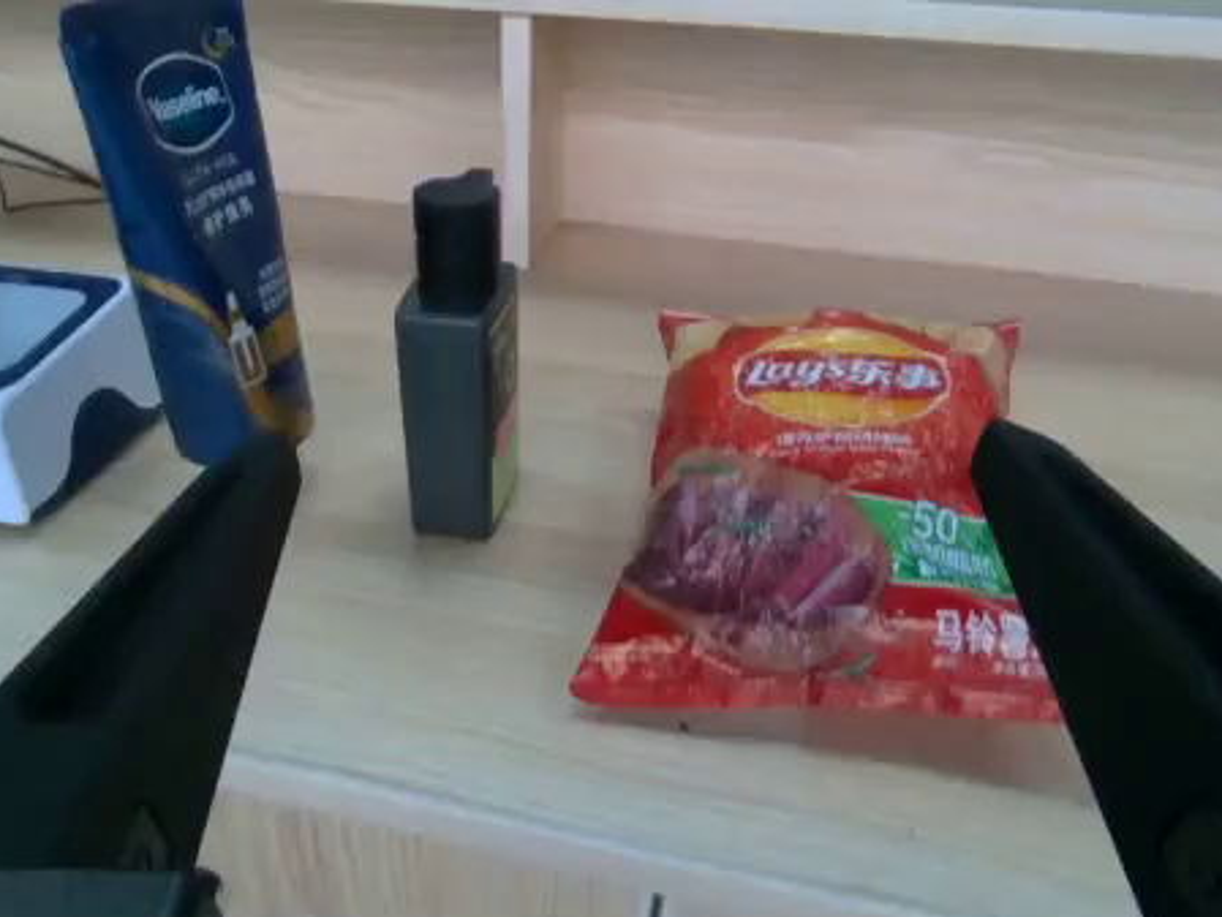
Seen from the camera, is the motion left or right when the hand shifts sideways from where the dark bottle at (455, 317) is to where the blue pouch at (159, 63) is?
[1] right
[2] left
[2]
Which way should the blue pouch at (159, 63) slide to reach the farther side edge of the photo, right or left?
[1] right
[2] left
[1]
